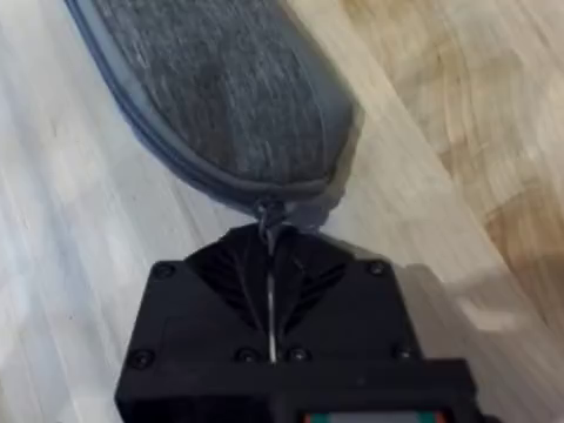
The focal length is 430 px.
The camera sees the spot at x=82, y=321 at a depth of 291 mm.
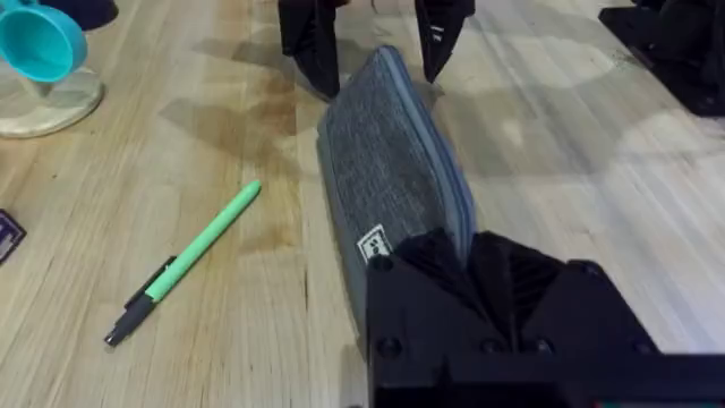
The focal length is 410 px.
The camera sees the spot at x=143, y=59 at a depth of 432 mm.
